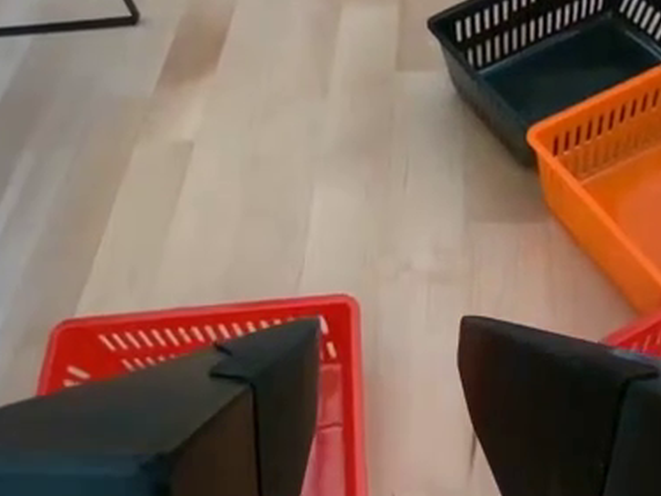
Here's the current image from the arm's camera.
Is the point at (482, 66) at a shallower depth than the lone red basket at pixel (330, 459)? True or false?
false
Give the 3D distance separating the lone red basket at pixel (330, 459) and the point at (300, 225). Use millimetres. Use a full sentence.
Measured in 3D, the distance from the lone red basket at pixel (330, 459) to the point at (300, 225) is 151 millimetres.
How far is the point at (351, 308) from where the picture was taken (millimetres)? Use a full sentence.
From the lens, the point at (351, 308) is about 252 millimetres away.
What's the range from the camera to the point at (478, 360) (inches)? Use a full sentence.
From where the picture was taken, the point at (478, 360) is about 3.9 inches away.
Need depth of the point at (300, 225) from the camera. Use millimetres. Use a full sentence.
The point at (300, 225) is at a depth of 372 millimetres.
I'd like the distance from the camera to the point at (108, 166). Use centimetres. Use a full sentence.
The distance between the lens and the point at (108, 166) is 43.7 centimetres.
